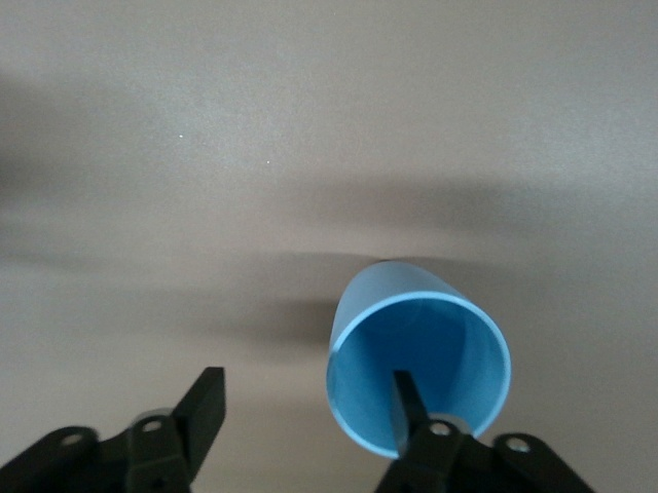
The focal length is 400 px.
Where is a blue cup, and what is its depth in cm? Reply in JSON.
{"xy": [401, 318], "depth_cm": 25.8}
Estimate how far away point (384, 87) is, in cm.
23.6
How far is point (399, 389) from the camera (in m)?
0.140
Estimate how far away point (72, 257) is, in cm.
25.6
